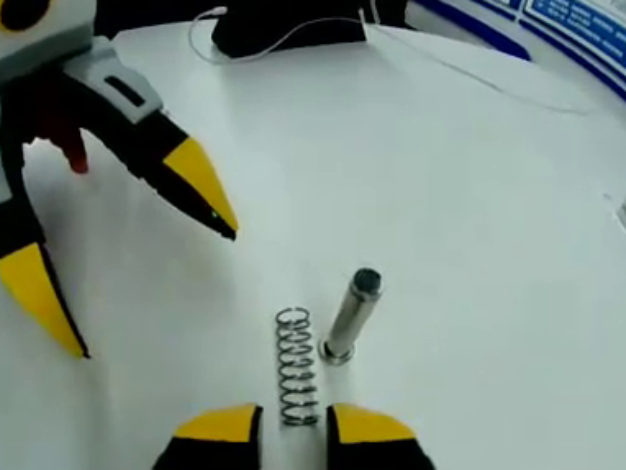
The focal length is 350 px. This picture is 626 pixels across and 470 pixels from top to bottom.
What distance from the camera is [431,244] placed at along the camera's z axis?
20.8 cm

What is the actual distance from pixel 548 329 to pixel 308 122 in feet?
0.793

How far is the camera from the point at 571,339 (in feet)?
0.562

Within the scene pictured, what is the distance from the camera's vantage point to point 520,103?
420 millimetres

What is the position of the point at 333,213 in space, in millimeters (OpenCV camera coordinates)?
(13, -13, 213)

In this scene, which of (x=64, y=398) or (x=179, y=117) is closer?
(x=64, y=398)

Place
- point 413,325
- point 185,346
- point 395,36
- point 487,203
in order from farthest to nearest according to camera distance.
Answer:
point 395,36
point 487,203
point 413,325
point 185,346

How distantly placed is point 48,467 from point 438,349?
197 mm

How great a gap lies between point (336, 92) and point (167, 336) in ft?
0.919

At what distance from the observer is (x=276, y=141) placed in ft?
0.844

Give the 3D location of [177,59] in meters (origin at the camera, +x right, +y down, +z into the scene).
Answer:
(-0.163, -0.217, 0.362)

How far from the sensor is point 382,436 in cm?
7.7

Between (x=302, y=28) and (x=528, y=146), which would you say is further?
(x=302, y=28)

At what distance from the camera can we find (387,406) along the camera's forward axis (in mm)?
139

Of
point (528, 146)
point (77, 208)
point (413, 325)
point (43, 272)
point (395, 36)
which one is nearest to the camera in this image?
point (43, 272)

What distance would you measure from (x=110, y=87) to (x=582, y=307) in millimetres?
320

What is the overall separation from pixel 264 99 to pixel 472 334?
262 mm

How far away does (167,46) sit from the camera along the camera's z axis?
39.4cm

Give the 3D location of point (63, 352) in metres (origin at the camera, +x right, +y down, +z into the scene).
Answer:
(-0.122, 0.057, 0.129)

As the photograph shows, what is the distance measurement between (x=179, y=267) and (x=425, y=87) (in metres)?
0.350

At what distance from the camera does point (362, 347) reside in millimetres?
157

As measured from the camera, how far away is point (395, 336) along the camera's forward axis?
16.3 centimetres
